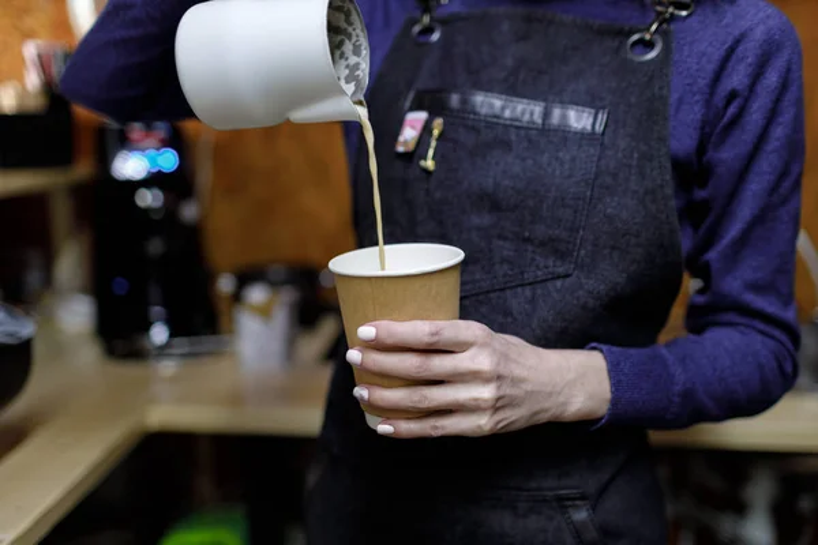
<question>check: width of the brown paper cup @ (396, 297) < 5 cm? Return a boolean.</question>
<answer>false</answer>
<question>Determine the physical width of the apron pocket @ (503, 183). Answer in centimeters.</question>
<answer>16.0 cm</answer>
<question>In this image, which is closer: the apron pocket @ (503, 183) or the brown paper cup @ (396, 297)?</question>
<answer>the brown paper cup</answer>
